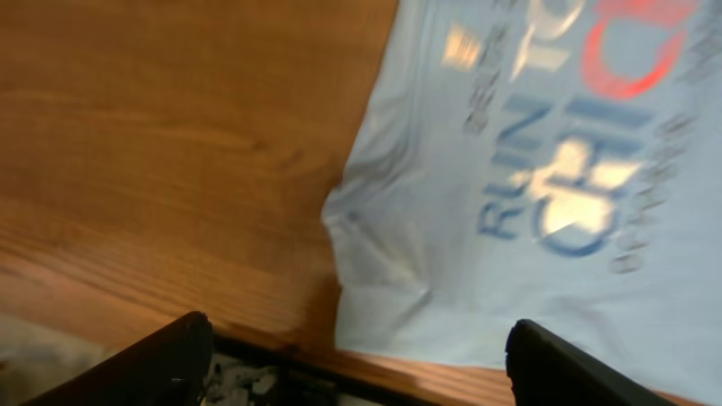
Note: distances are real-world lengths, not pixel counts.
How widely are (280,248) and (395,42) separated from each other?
206mm

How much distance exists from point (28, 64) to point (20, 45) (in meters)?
0.018

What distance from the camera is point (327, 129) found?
1.030ft

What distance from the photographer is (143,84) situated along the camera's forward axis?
0.334m

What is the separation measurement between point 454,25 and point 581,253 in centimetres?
20.8

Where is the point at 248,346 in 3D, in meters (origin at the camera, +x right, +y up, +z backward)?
(-0.115, -0.145, -0.370)

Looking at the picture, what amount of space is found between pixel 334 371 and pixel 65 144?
34.9 cm

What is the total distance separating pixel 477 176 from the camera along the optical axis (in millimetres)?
299

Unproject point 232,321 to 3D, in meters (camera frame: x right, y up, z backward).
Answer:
(-0.130, -0.119, -0.368)

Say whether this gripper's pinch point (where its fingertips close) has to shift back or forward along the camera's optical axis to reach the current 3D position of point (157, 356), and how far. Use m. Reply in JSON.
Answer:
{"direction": "back", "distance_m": 0.024}

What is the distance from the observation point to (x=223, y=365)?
348 mm

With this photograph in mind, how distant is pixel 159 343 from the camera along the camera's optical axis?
7.3 cm

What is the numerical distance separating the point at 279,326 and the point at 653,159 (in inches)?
13.67

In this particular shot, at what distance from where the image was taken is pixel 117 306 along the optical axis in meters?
0.388

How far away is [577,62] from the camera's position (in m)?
0.269

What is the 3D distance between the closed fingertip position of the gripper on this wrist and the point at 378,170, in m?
0.227

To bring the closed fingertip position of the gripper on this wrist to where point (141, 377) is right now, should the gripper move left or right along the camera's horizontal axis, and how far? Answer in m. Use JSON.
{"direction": "left", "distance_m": 0.040}

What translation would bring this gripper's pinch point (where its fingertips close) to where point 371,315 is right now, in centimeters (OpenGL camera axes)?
(0.9, -7.0, -24.5)

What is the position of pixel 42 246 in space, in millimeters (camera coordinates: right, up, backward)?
(-344, -46, -390)

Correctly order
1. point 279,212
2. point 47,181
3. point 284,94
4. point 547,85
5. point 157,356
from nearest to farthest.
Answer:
point 157,356
point 547,85
point 284,94
point 279,212
point 47,181

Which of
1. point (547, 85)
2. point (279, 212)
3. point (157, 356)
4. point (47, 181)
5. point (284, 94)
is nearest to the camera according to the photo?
point (157, 356)

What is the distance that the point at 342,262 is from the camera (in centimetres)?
33.4

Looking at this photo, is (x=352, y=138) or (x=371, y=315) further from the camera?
(x=371, y=315)

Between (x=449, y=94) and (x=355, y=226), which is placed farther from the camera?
(x=355, y=226)

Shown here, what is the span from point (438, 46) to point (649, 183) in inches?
7.53

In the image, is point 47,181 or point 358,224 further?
point 47,181

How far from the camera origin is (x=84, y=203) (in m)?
0.371
